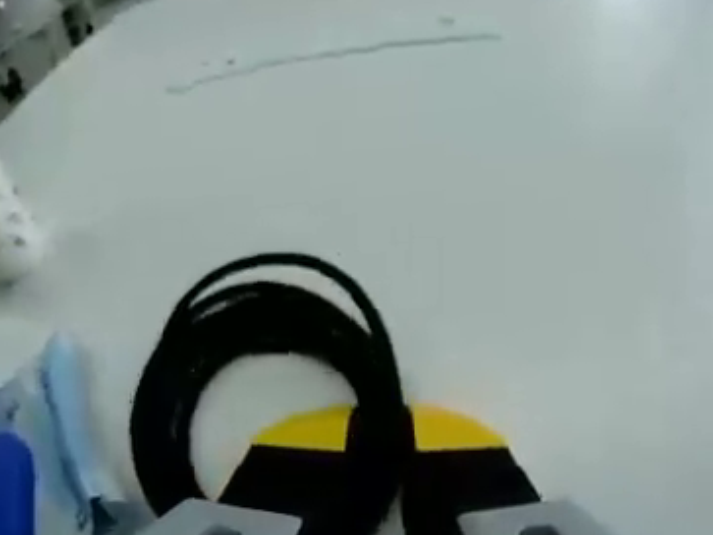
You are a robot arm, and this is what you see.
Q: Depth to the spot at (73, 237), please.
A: 228 millimeters
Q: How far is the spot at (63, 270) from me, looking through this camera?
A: 210 millimeters
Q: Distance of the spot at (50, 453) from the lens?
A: 124 millimeters
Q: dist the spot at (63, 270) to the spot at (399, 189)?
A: 204 millimeters
